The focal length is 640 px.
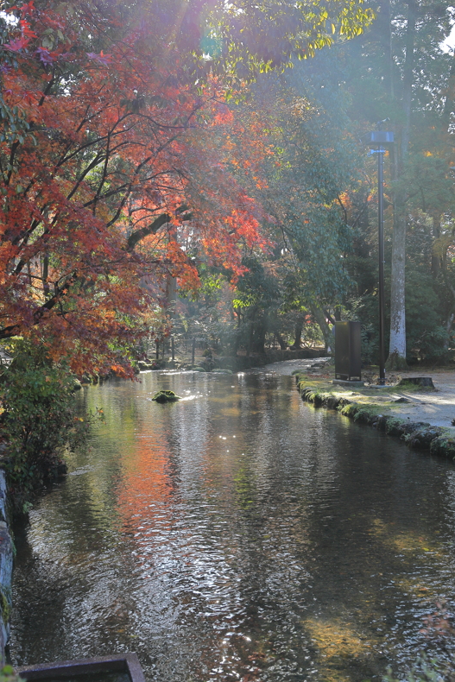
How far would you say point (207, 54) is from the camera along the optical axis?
34.3 ft

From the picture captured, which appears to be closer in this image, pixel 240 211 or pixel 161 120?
pixel 161 120

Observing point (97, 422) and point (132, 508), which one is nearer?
point (132, 508)

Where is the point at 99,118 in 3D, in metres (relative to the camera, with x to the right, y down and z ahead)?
(-1.94, -3.37, 9.60)

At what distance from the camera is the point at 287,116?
18042 mm

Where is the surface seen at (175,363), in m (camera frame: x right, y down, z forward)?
(-3.04, 1.29, 37.28)

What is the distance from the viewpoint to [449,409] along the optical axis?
14603 millimetres

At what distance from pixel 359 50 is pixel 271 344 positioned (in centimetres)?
1898

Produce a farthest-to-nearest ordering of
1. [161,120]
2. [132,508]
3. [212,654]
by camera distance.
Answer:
[161,120]
[132,508]
[212,654]

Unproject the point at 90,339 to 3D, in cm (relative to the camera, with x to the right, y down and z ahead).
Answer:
(-189, -2, 869)

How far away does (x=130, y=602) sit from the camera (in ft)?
18.2

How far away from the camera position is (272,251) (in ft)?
75.5

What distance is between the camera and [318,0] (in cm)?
959

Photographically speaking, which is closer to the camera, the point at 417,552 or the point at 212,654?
the point at 212,654

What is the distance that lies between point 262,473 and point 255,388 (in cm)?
1359

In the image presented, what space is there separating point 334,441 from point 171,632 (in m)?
8.11

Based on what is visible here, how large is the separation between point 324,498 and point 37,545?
3842 millimetres

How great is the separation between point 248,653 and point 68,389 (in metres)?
5.45

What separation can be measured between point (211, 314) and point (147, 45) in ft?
99.1

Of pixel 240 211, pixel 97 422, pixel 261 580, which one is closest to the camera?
pixel 261 580

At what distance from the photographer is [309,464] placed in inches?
423

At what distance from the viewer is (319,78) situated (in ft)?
64.7

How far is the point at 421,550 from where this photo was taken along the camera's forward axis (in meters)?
6.65
